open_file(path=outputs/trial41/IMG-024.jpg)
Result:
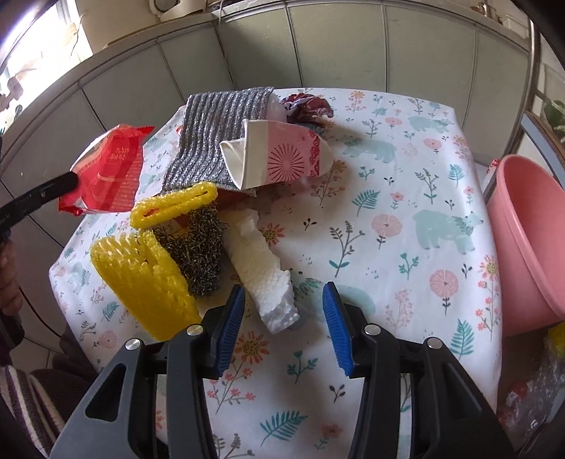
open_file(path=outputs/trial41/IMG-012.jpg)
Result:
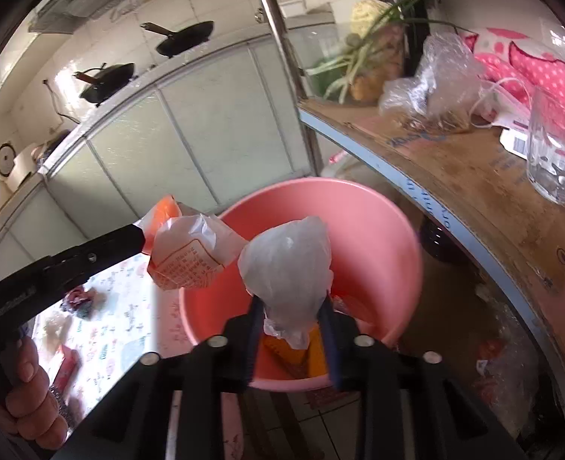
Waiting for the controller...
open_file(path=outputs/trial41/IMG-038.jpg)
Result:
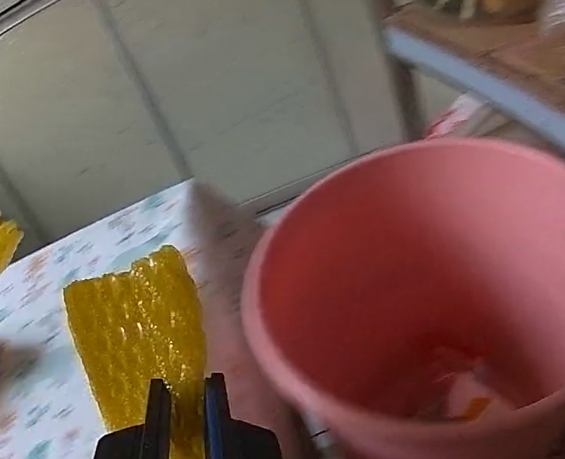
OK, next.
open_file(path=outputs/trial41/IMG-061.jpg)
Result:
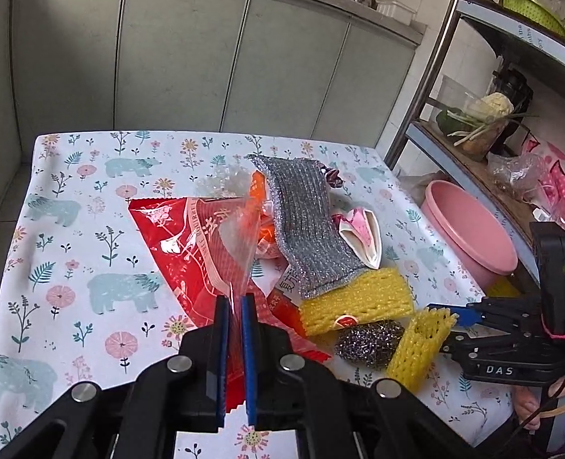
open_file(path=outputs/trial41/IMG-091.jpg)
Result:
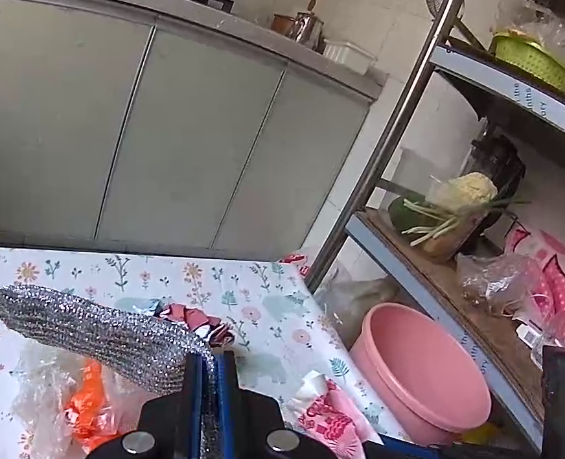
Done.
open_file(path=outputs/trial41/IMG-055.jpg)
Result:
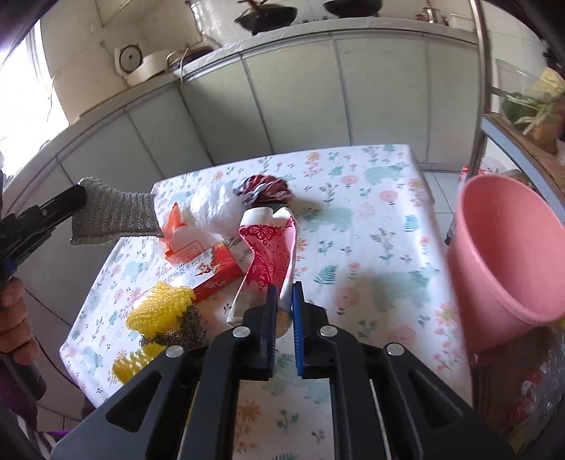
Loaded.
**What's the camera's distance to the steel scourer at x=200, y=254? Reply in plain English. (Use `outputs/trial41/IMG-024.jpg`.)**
The steel scourer at x=200, y=254 lies at roughly 13.1 centimeters from the camera.

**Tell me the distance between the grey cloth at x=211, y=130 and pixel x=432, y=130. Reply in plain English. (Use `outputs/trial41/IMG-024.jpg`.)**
Pixel x=432, y=130 lies at a distance from the grey cloth at x=211, y=130 of about 25.6 centimeters.

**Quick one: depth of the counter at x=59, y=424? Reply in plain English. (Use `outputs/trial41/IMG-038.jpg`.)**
The counter at x=59, y=424 has a depth from the camera of 24.7 centimeters.

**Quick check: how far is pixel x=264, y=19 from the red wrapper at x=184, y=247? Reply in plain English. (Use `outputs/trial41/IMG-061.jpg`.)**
A string stretched from pixel x=264, y=19 to the red wrapper at x=184, y=247 would measure 101.2 centimeters.

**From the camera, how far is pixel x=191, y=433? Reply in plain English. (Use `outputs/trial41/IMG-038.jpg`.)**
The camera is separated from pixel x=191, y=433 by 11.3 centimeters.

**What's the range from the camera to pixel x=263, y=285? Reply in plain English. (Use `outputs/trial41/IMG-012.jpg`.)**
Relative to the camera, pixel x=263, y=285 sits at a depth of 10.7 centimeters.

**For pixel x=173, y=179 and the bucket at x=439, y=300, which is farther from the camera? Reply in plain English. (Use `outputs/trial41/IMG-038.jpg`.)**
Given pixel x=173, y=179 and the bucket at x=439, y=300, the farther one from the lens is pixel x=173, y=179.

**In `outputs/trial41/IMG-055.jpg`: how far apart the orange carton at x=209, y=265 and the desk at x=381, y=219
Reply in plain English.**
The distance separating the orange carton at x=209, y=265 and the desk at x=381, y=219 is roughly 19.1 centimeters.

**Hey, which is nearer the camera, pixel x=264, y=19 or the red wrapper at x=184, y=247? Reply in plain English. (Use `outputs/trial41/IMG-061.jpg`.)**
Comparing how far pixel x=264, y=19 and the red wrapper at x=184, y=247 are from the camera, the nearer is the red wrapper at x=184, y=247.

